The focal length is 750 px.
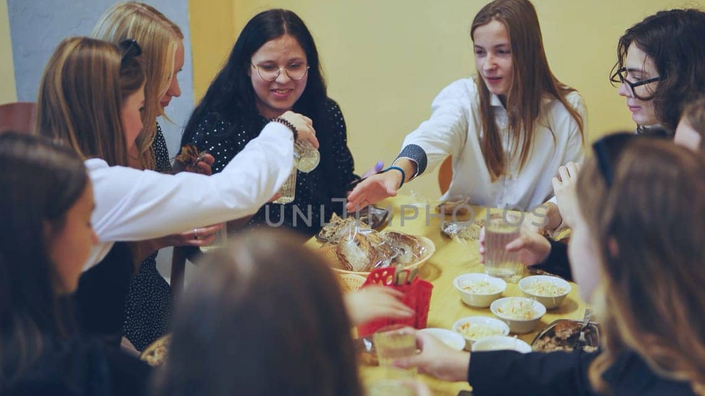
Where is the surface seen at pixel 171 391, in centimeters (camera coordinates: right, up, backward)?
(-19, -21, -81)

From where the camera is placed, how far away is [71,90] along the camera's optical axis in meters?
1.76

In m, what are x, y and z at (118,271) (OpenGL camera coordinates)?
(-0.56, -0.18, -1.85)

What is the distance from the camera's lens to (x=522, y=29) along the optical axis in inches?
105

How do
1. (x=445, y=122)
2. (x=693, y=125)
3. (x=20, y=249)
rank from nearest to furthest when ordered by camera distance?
1. (x=20, y=249)
2. (x=693, y=125)
3. (x=445, y=122)

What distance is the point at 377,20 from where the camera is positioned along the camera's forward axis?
3741mm

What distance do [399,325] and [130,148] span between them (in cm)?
112

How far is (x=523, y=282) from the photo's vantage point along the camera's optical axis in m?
1.97

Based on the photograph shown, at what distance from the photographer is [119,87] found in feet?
5.93

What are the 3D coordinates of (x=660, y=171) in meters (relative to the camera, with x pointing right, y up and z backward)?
(0.41, 0.04, -0.97)

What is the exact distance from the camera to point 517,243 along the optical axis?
188cm

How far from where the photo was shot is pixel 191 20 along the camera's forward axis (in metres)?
3.61

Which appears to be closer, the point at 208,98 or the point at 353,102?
the point at 208,98

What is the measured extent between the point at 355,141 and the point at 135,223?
236cm

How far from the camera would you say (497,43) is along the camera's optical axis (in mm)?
2673

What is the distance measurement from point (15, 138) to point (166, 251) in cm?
268

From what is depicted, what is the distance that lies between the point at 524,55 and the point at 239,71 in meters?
1.01

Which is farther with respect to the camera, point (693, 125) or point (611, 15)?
point (611, 15)

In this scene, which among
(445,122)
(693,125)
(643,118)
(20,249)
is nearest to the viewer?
(20,249)

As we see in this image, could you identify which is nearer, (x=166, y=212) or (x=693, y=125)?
(x=693, y=125)

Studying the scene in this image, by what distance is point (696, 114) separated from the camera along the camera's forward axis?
56.6 inches

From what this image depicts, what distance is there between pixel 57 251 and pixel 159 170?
1.53 m

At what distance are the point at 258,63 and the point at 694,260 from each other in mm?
1884
